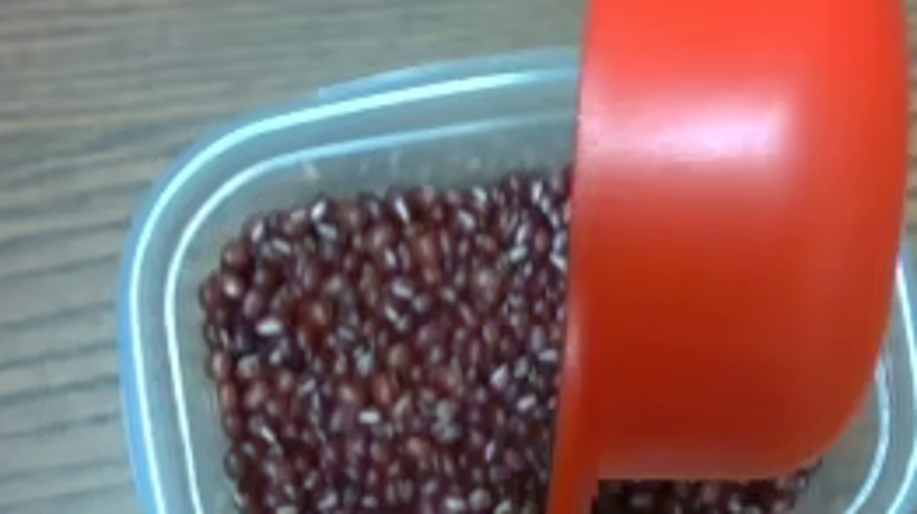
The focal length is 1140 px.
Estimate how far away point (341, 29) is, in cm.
29.6
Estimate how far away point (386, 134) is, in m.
0.227
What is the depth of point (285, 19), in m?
0.295
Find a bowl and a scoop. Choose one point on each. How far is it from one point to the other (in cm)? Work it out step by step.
Bowl: pixel (453, 120), depth: about 22.7 cm
Scoop: pixel (743, 103), depth: about 9.5 cm
Difference in the image plane: about 5.0 cm
Depth difference = 22.7 - 9.5 = 13.2 cm
Straight-line distance = sqrt(difference in the image plane^2 + depth difference^2) = sqrt(5.0^2 + 13.2^2) = 14.1 cm
